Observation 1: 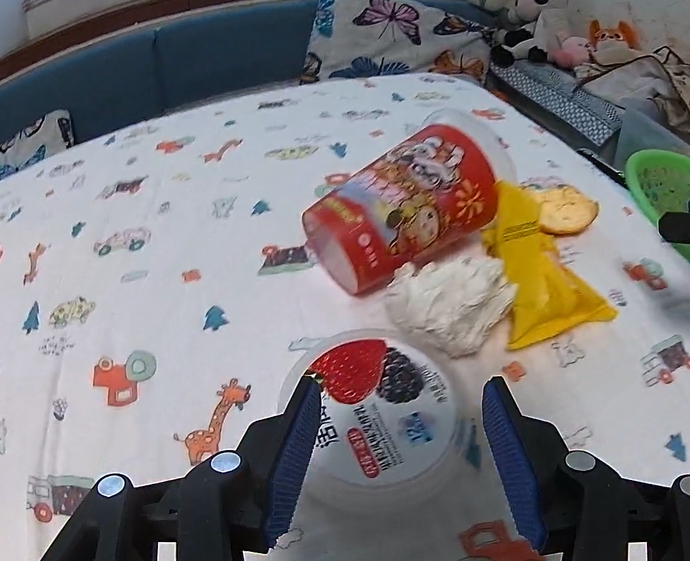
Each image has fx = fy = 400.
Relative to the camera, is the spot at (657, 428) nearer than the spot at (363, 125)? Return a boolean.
True
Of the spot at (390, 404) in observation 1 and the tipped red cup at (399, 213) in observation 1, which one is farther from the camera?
tipped red cup at (399, 213) in observation 1
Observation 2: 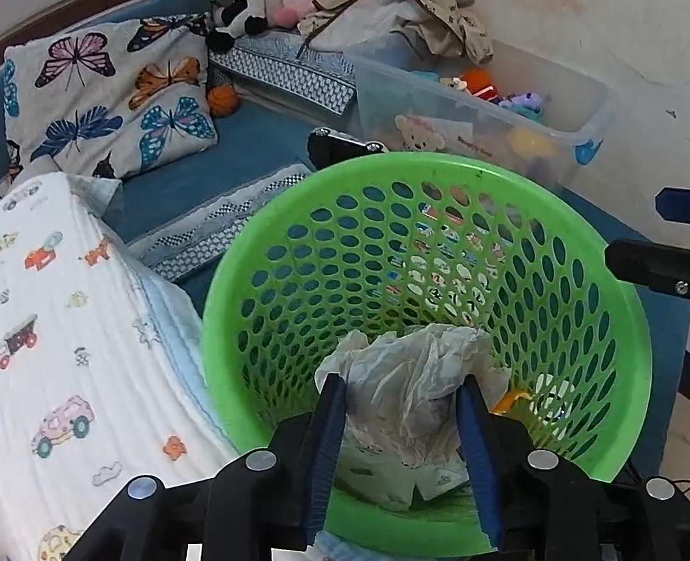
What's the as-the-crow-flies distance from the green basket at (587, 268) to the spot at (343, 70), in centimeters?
69.3
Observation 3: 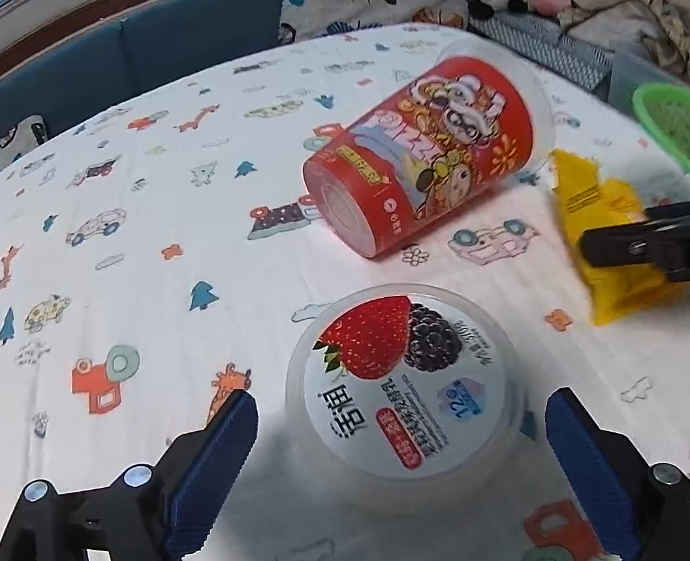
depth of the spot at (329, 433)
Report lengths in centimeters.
13.2
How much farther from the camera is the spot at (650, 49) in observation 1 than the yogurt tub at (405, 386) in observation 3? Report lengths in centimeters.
64.0
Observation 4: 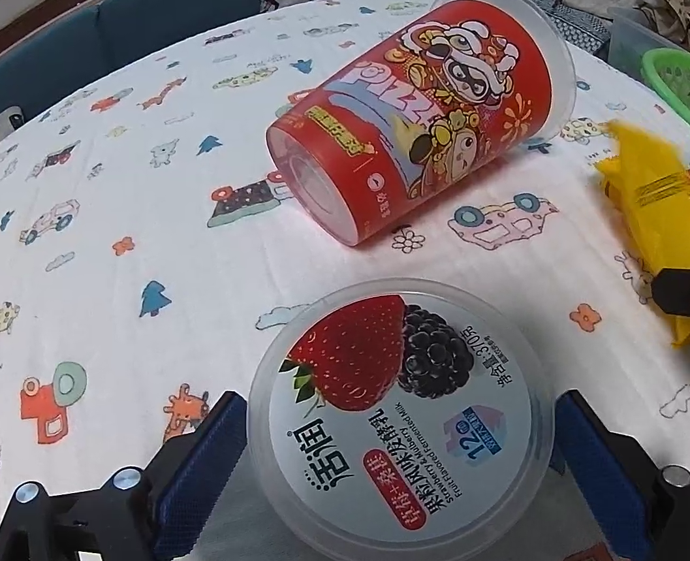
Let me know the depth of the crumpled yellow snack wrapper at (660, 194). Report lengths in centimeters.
12.9
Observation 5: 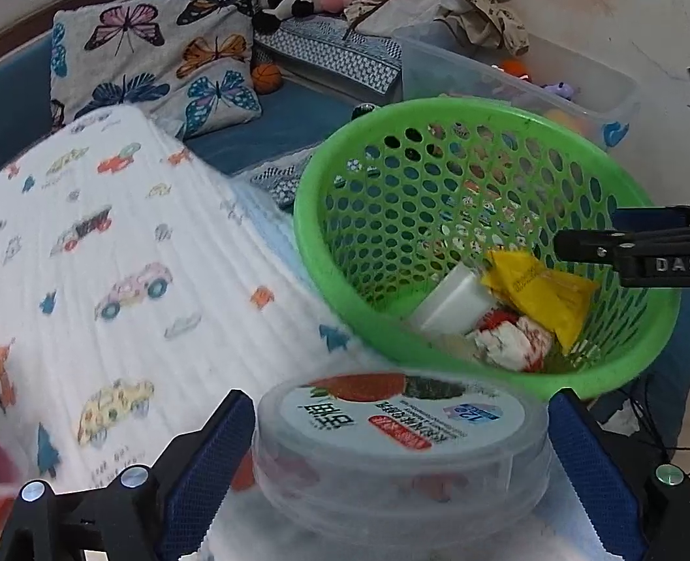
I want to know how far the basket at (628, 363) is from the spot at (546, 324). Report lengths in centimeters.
10.4
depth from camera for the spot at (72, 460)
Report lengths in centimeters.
14.7
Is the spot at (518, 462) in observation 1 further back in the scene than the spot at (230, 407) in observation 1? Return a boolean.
False
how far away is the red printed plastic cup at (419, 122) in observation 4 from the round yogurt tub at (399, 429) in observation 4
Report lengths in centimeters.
9.7
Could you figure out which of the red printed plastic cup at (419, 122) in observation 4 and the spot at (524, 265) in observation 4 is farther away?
spot at (524, 265) in observation 4
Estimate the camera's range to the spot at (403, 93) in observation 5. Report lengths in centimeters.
74.2
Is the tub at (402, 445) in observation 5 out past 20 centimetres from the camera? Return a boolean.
False
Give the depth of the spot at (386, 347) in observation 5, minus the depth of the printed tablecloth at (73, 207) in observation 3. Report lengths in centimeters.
-9.2
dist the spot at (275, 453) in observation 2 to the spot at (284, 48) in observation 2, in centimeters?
99.1
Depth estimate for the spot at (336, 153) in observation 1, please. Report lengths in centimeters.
36.8
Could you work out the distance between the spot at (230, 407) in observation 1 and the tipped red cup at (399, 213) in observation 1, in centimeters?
13.5
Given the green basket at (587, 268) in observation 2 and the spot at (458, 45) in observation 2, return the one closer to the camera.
green basket at (587, 268) in observation 2
